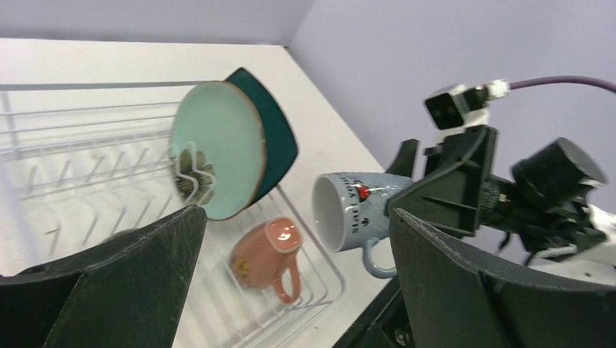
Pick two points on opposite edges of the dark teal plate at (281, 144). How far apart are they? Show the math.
True size ~ 15.8 cm
Edge pixels: (254, 76), (277, 184)
Size in pixels = sqrt((277 - 254)**2 + (184 - 76)**2) = 110 px
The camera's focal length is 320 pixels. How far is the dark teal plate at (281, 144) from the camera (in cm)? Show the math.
Distance from the camera = focal length * true size / size in pixels = 320 * 15.8 / 110 = 46.0 cm
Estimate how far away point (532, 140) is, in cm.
67.3
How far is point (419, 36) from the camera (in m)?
0.756
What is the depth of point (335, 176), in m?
0.267
